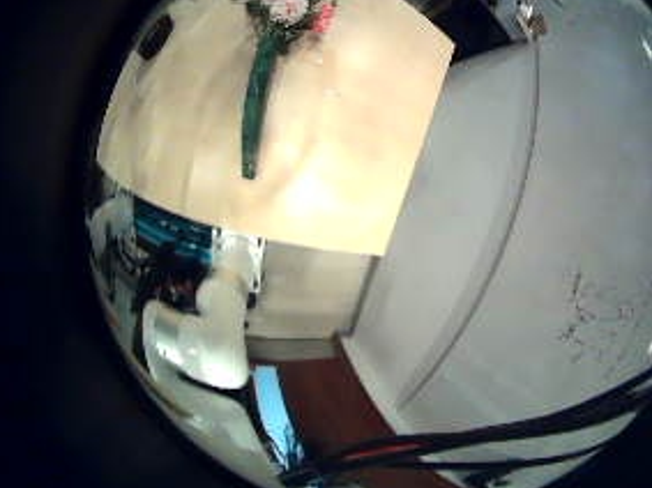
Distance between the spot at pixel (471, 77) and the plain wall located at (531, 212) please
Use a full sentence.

Going straight from the spot at pixel (471, 77) to the plain wall located at (531, 212) covers 99.0 centimetres.

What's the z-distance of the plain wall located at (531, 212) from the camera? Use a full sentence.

The depth of the plain wall located at (531, 212) is 31.1 centimetres.

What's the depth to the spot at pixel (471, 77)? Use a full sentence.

From the lens, the spot at pixel (471, 77) is about 46.7 centimetres away.

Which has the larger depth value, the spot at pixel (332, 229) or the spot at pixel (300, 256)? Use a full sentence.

In this photo, of the spot at pixel (332, 229) and the spot at pixel (300, 256), the more distant one is the spot at pixel (300, 256).

